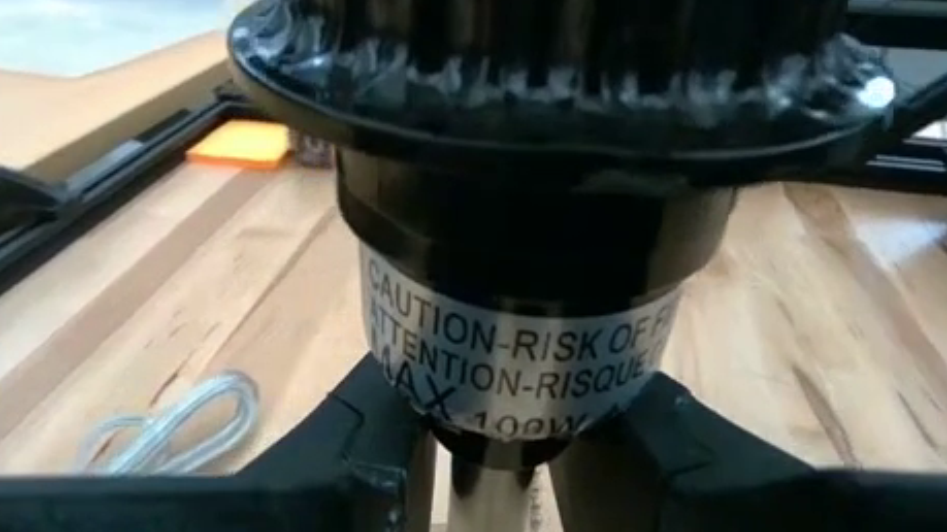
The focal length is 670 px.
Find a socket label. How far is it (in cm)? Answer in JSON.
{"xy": [525, 357], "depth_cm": 6.5}
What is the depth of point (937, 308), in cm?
33.5
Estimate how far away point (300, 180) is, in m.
0.439
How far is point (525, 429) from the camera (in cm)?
7.0
